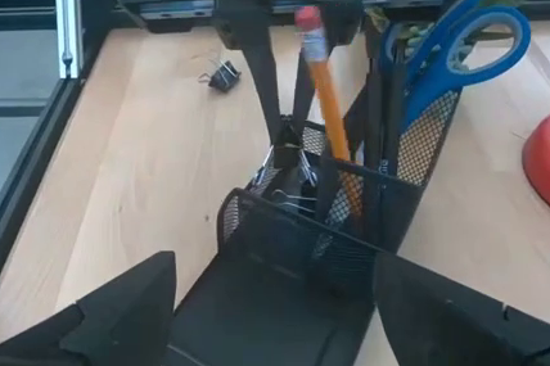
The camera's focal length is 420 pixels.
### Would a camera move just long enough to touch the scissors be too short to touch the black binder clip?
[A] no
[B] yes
B

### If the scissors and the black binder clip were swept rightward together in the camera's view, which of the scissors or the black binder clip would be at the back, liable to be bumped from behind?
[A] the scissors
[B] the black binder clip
B

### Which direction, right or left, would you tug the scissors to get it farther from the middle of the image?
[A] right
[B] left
A

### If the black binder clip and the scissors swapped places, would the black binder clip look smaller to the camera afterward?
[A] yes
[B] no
B

